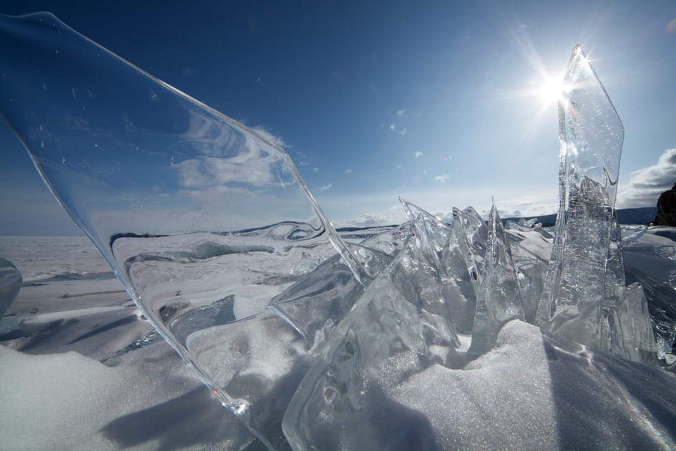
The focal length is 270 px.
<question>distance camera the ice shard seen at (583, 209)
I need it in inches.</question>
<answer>31.9in.</answer>
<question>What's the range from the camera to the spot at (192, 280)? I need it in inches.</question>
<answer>22.4in.</answer>
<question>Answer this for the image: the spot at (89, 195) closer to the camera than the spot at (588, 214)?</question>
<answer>Yes.</answer>
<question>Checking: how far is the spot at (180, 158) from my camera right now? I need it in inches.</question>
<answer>21.9in.</answer>
